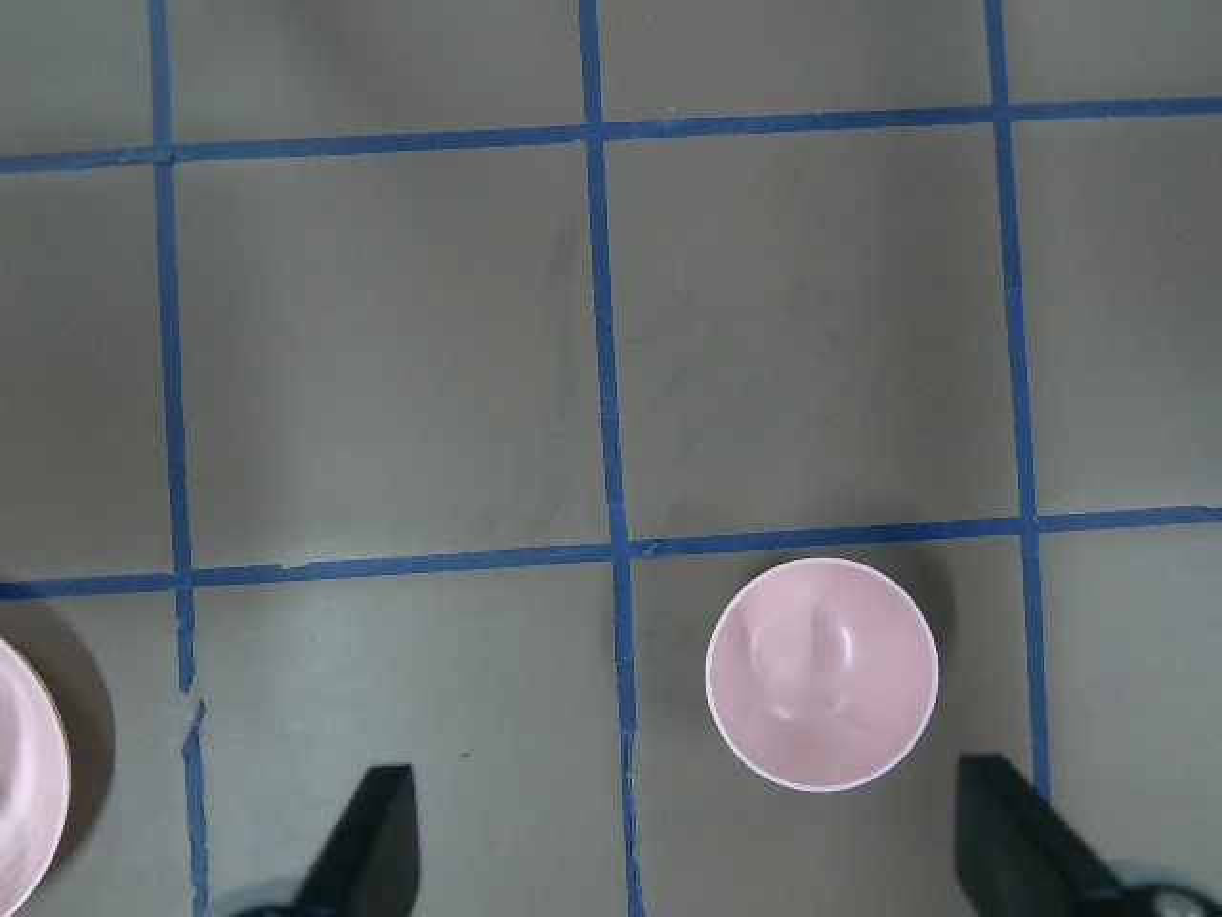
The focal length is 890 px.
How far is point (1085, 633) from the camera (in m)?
0.514
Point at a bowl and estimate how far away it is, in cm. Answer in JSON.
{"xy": [821, 667], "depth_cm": 50.8}
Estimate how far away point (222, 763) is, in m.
0.496
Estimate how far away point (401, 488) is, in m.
0.500
